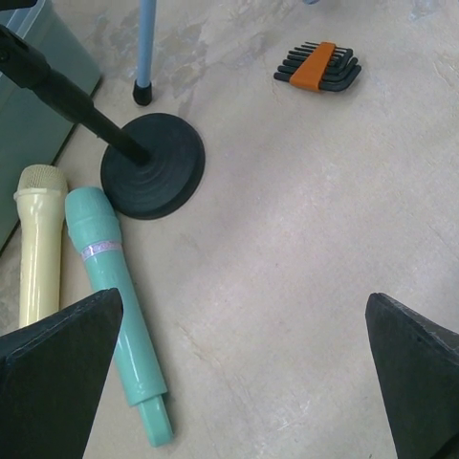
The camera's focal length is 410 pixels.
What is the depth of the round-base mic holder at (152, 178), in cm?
39.2
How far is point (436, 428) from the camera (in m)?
0.090
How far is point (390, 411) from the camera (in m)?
0.121
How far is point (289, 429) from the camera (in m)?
0.316
